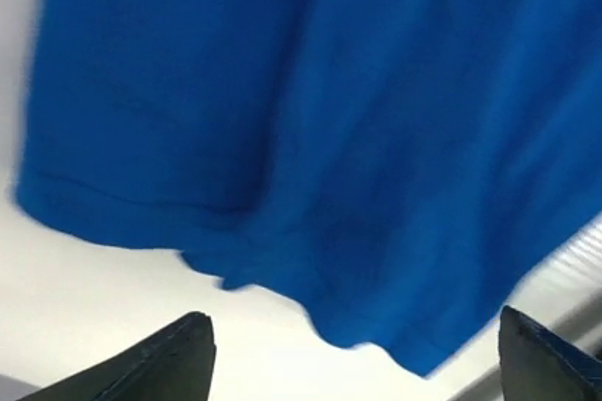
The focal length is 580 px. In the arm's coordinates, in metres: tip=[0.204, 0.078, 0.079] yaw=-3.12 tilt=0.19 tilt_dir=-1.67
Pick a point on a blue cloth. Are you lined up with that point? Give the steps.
Blue cloth: pixel (366, 103)
Going straight down, the gripper lands at: (351, 190)
Gap right in the image ≈ 0.006 m
Gap up in the image ≈ 0.030 m
Image right, in the arm's axes = (cos(yaw), sin(yaw)) = (cos(-3.12), sin(-3.12)) = (-1.000, -0.022)
Image up, in the arm's axes = (-sin(yaw), cos(yaw)) = (0.022, -1.000)
Move = gap right × image right + gap up × image up = 0.006 × (-1.000, -0.022) + 0.030 × (0.022, -1.000) = (-0.005, -0.030) m
New position = tip + move = (0.204, 0.078) + (-0.005, -0.030) = (0.199, 0.048) m
Distance to move = √((-0.005)² + (-0.030)²) = 0.030 m
Lined up (within 0.02 m)? 0.030 ≥ 0.02, so no
